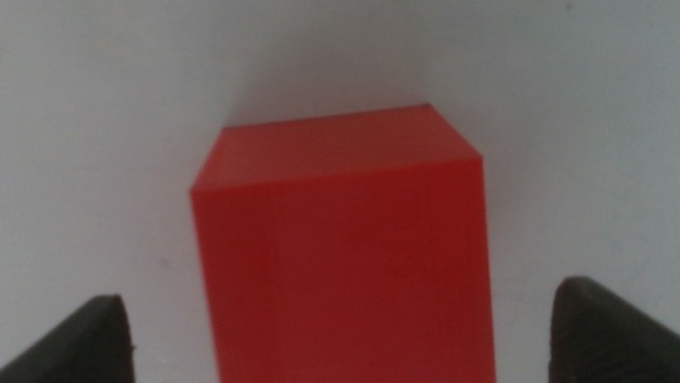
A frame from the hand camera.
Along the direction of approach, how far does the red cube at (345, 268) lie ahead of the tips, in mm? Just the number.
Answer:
7
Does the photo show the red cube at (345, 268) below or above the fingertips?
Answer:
above
